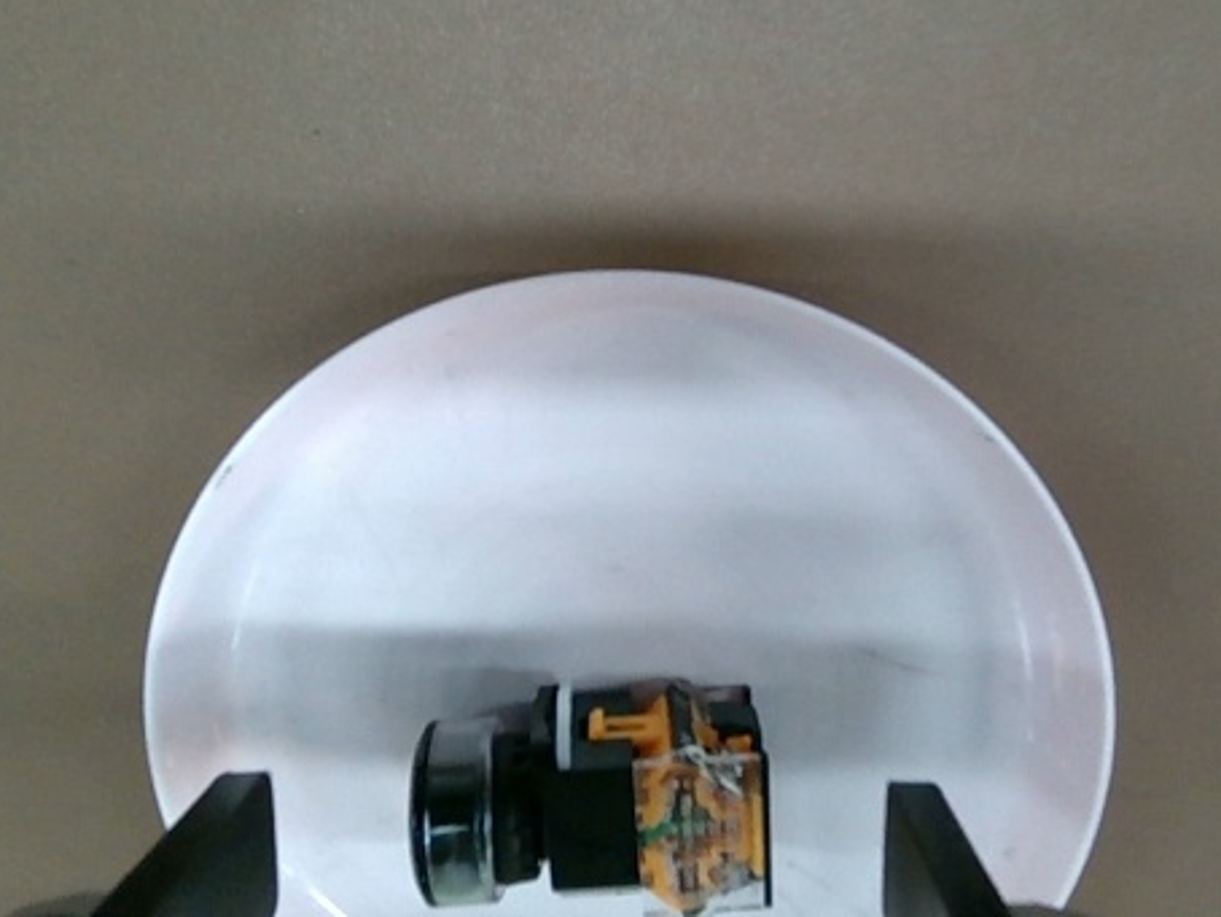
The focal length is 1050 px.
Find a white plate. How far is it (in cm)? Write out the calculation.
Location: (582, 477)
Opposite edges: (146, 669), (1109, 669)
Apparent size = 1109 − 146 = 963 px
Physical size ≈ 18.4 cm
Distance = focal length × physical size ÷ apparent size = 1050 × 18.4 ÷ 963 = 20.1 cm
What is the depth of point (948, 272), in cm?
19.5
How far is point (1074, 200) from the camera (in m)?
0.191
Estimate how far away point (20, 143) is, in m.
0.190
